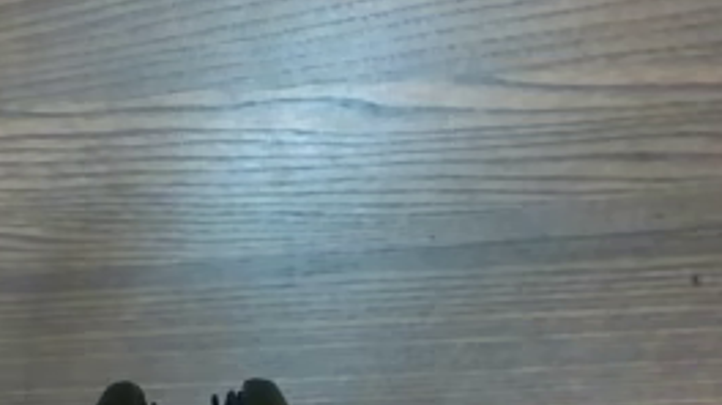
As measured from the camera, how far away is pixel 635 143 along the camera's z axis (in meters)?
0.425

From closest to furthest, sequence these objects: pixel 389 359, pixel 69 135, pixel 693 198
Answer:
1. pixel 69 135
2. pixel 389 359
3. pixel 693 198

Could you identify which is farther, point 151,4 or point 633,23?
point 633,23

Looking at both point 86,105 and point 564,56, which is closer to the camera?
point 86,105

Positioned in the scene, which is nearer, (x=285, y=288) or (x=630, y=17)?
(x=285, y=288)

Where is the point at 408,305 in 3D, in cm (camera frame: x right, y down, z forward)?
(1.9, 4.4, 40.2)

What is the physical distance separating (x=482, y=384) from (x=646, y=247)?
94 mm

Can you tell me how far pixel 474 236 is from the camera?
409mm

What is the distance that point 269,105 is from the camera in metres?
0.390

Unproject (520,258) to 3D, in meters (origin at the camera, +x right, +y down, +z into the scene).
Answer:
(0.067, 0.023, 0.413)

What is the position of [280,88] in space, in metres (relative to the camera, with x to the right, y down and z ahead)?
(-0.036, -0.050, 0.392)

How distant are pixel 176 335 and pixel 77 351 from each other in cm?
4.3

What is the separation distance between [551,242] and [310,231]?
105 mm

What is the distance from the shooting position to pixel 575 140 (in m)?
0.419

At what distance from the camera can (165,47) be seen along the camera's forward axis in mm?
381

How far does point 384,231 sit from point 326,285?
0.035 metres

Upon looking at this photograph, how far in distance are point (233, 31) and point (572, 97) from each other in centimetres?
15.3

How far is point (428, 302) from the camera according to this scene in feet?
1.325

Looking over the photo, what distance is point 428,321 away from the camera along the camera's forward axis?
40.4 cm

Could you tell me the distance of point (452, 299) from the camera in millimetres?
406

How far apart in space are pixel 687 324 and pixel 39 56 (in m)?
0.306

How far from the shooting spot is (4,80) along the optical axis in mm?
366

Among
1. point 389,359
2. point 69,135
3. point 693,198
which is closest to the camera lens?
point 69,135
